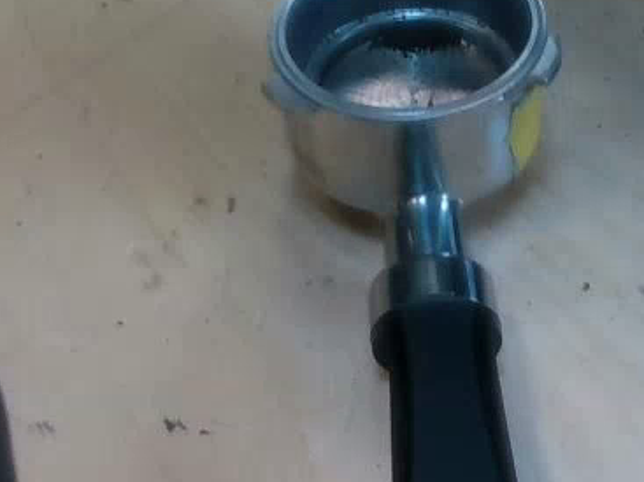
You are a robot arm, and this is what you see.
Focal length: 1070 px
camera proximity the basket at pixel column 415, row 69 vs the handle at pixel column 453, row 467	handle
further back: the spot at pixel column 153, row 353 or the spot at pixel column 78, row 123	spot at pixel column 78, row 123
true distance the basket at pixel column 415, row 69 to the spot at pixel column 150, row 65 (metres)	0.07
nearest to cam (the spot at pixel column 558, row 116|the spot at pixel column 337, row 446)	spot at pixel column 337, row 446
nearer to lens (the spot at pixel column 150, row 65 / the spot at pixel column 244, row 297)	spot at pixel column 244, row 297
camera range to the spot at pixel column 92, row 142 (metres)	0.27
